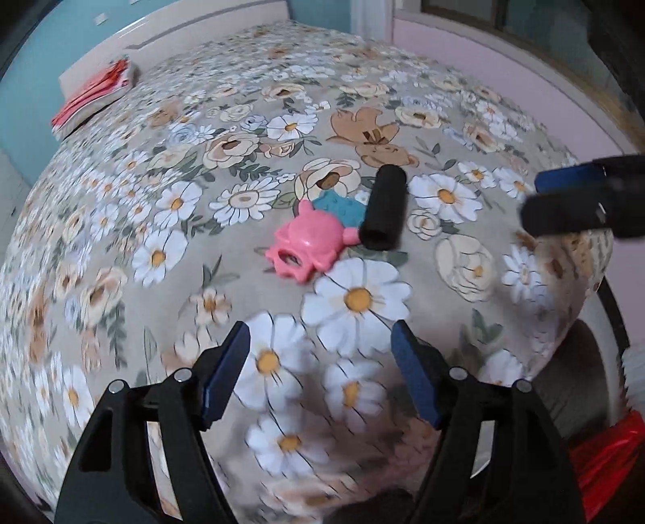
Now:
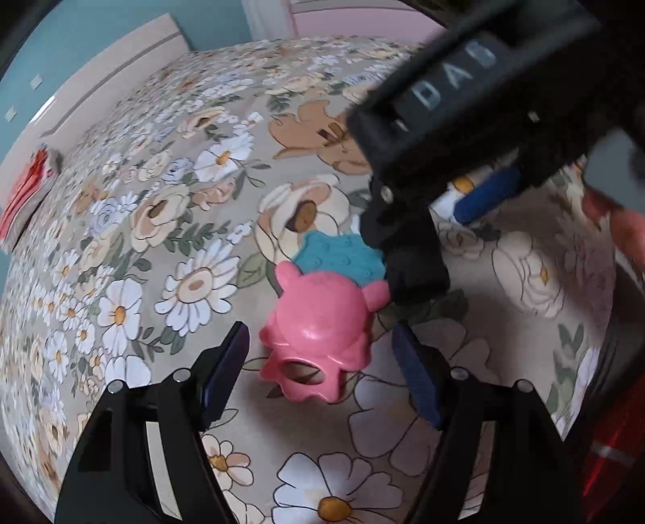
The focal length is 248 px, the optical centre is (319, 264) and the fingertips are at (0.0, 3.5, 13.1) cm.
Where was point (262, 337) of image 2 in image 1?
[275, 235]
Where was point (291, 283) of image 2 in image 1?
[305, 212]
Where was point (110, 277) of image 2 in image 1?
[178, 178]
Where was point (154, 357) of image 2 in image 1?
[194, 235]
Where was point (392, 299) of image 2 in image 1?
[361, 242]
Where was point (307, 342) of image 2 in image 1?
[300, 244]
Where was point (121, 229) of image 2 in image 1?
[196, 149]
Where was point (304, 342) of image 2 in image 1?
[298, 243]
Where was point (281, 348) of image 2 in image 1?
[284, 242]
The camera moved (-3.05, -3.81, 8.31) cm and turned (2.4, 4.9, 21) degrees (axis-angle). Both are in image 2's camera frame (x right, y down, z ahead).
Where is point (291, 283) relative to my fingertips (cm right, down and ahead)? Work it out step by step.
In image 1: (305, 212)
Lens distortion: small
Without the rotation = (305, 212) rotated by (-2.4, -4.9, -21) degrees = (268, 234)
Shift in y = 234 - 283 = -49 px
Pixels from centre = 234 - 264 = -30 px
Depth = (focal length * move down - pixels from centre * move ahead) / shift = (248 * (-3.81) - (-30) * 8.31) / (-49) = (-944.88 - (-249.3)) / (-49) = -695.58 / (-49) = 14.2 cm
Right of the camera = (x - centre x) * depth / focal length = (291 - 319) * 14.2 / 248 = -1.6 cm
Down from the camera = (y - centre y) * depth / focal length = (283 - 264) * 14.2 / 248 = 1.1 cm
Offset = (right, down, depth) - fingertips = (-1.6, 1.1, 14.2) - (0.0, 3.5, 13.1) = (-1.6, -2.4, 1.1) cm
If I closed now, would that point be between the fingertips? no
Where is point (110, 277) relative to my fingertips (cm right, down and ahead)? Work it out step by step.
In image 1: (178, 178)
Lens distortion: too large to triangulate
Depth ≈ 18.8 cm
Right of the camera ≈ -21.7 cm
Down from the camera ≈ 1.4 cm
Offset = (right, down, depth) - fingertips = (-21.7, 1.4, 18.8) - (0.0, 3.5, 13.1) = (-21.7, -2.1, 5.7) cm
If I closed now, would that point be between the fingertips? no
